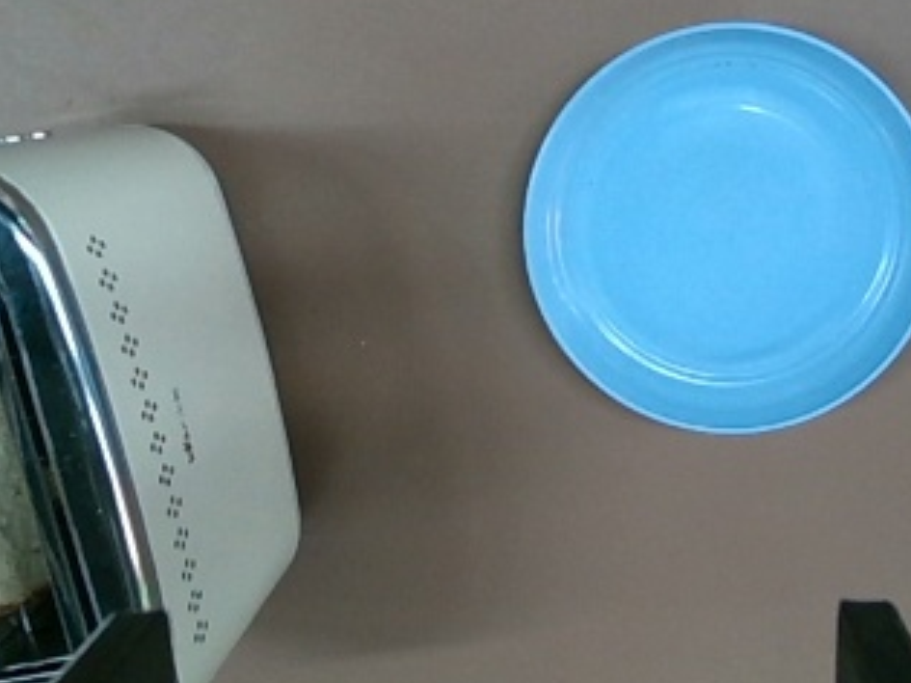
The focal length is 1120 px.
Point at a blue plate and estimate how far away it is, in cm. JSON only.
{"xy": [733, 206], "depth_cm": 54.8}
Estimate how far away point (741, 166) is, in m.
0.54
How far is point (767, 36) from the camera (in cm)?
52.5
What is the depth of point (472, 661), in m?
0.60
